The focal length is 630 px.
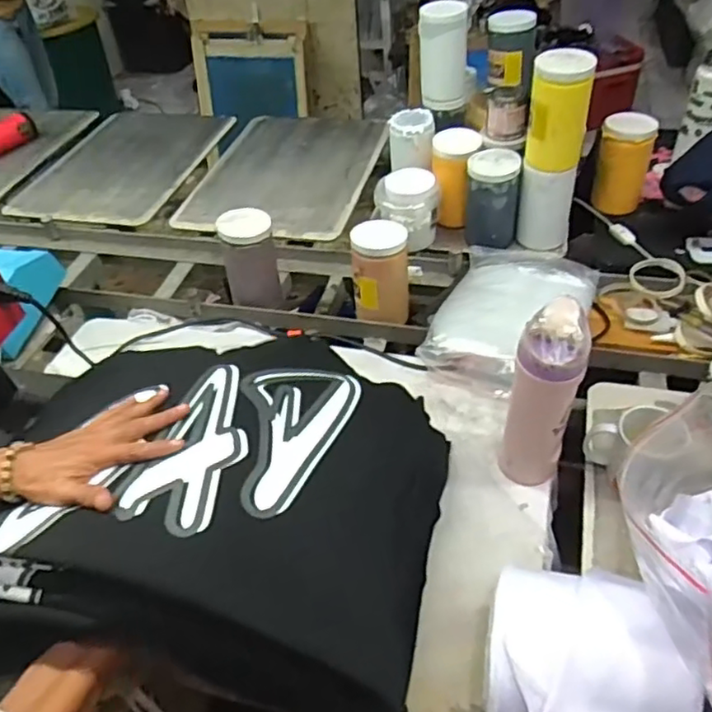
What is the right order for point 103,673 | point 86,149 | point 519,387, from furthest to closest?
1. point 86,149
2. point 519,387
3. point 103,673

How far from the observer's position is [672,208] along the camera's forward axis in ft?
4.09

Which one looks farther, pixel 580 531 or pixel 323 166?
pixel 323 166

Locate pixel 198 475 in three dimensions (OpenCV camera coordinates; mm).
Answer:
(-162, 122, 649)

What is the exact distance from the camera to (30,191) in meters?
1.60

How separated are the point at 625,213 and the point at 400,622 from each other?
37.69 inches

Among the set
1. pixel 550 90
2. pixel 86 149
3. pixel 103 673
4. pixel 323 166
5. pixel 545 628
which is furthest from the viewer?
pixel 86 149

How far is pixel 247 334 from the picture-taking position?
1169mm

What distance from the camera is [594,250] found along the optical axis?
121.2cm

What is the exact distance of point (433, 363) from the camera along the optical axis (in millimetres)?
1007

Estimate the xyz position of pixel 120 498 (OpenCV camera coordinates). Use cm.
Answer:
(-23.0, 13.9, 61.9)

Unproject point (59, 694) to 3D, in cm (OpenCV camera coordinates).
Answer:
(-28.2, 32.2, 60.3)

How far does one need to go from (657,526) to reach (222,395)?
47.5 centimetres

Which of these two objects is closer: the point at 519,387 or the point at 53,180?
the point at 519,387

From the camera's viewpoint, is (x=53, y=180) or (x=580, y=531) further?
(x=53, y=180)

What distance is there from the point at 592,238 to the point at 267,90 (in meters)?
1.82

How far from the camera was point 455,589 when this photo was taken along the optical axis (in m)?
0.82

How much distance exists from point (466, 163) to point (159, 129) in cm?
99.1

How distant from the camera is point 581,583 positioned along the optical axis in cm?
63.1

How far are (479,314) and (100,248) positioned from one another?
88.0 cm

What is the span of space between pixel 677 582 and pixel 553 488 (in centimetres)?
43.6

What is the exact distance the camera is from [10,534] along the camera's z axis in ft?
2.02

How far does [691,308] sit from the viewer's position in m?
1.05
